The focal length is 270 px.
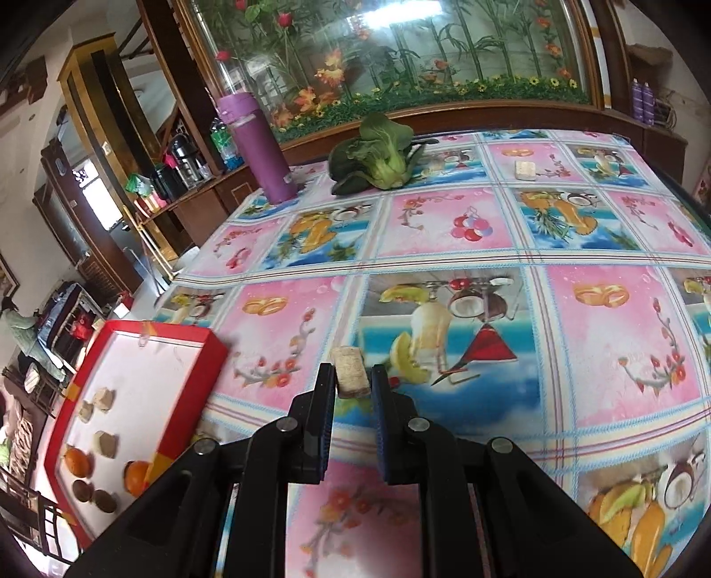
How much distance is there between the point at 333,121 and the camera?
3.511 ft

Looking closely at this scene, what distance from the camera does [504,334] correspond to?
0.153m

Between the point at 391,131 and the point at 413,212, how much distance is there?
0.133m

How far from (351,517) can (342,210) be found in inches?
13.04

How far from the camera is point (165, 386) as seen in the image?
20.8cm

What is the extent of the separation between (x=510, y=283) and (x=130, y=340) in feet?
1.424

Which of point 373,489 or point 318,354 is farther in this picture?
point 318,354

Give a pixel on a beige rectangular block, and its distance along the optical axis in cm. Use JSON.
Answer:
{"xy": [350, 371], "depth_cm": 11.9}

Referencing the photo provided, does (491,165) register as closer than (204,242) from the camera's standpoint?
Yes

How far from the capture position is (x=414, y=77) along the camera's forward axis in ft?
2.900

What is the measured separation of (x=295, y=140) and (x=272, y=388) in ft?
4.236

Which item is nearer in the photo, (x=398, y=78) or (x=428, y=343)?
(x=428, y=343)

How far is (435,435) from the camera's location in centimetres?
7.4

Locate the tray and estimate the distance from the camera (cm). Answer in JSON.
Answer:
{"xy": [133, 331], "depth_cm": 26.9}

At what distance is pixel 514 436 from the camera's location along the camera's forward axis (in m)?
0.110

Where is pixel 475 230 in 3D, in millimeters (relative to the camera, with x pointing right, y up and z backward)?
(114, 65, -231)

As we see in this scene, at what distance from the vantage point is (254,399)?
0.588 feet

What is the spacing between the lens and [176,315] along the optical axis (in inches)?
11.70

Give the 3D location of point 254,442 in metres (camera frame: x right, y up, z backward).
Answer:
(-0.029, -0.041, -0.069)
